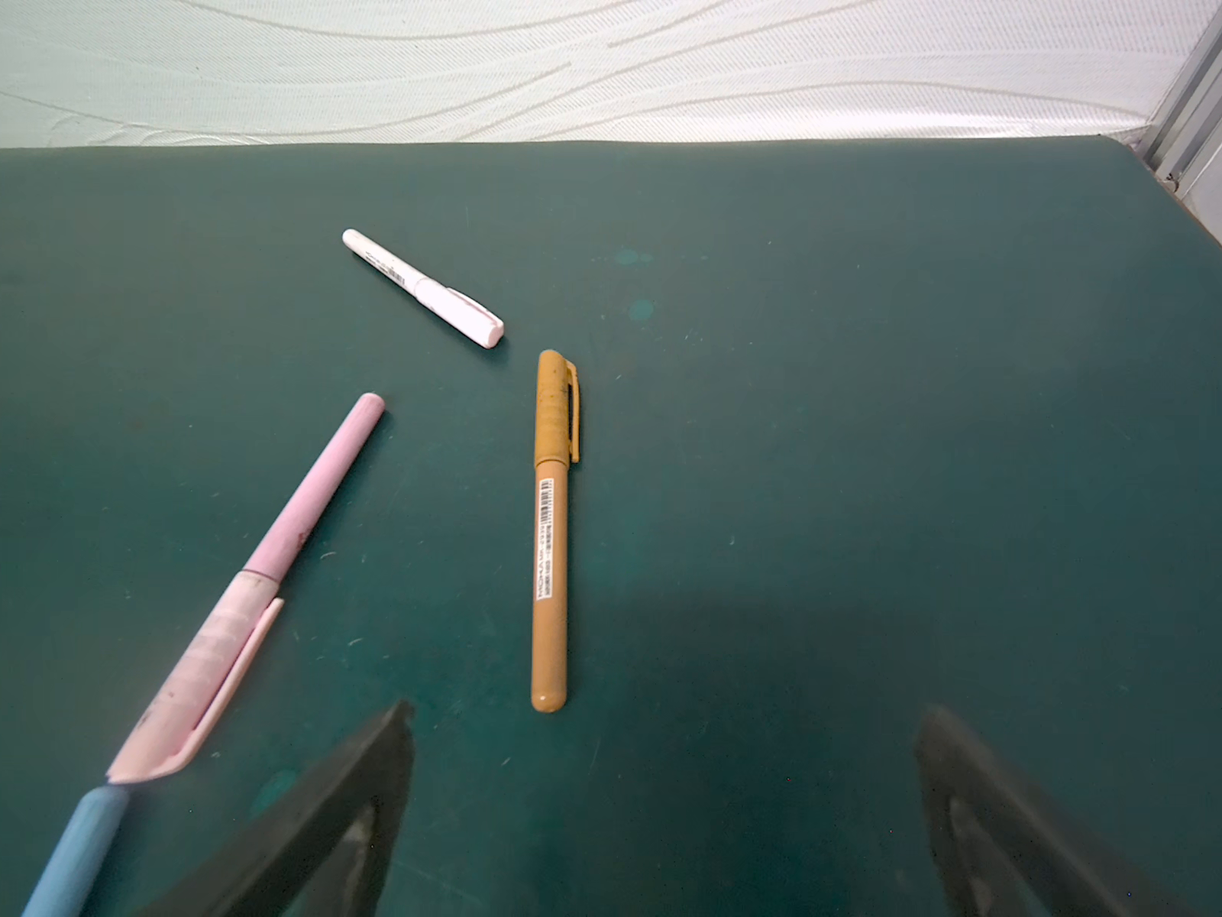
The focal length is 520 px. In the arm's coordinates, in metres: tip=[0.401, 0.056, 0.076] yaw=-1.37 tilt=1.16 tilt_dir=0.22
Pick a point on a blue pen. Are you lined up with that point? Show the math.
Blue pen: at (74, 858)
Going straight down, the gripper lands at: (668, 791)
Offset right in the image ≈ -0.154 m
Offset up in the image ≈ -0.011 m
Image right, in the arm's axes = (cos(yaw), sin(yaw)) = (cos(-1.37), sin(-1.37)) = (0.199, -0.980)
Image up, in the arm's axes = (-sin(yaw), cos(yaw)) = (0.980, 0.199)
Move = offset right * image right + offset up * image up = -0.154 * (0.199, -0.980) + (-0.011) * (0.980, 0.199) = (-0.041, 0.149) m
Goal = tip + move = (0.401, 0.056) + (-0.041, 0.149) = (0.360, 0.205) m
Distance to move = sqrt((-0.041)^2 + 0.149^2) = 0.155 m
Lined up (within 0.02 m)? 0.155 >= 0.02, so no
